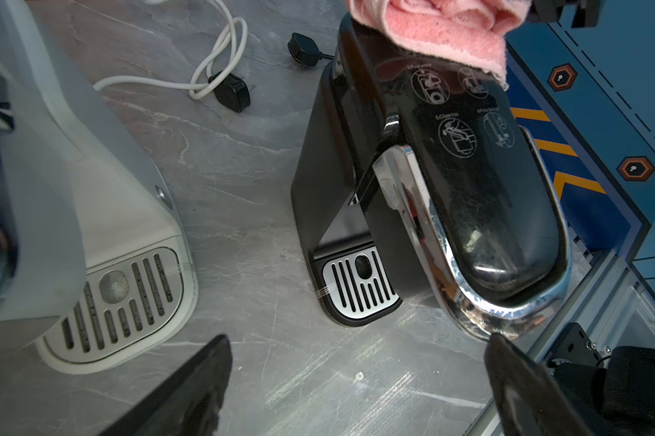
Question: Would the part of the white coffee machine near (91, 214) survive a crop that discards the right half of the image?
Answer: yes

Question: Measured horizontally, which side edge of the photo is a shorter distance from the folded pink cloth near (434, 18): right or left?
Answer: right

Question: Which way must the camera pan, right or left, for the folded pink cloth near (434, 18) to arrive at the middle of the frame?
Answer: right

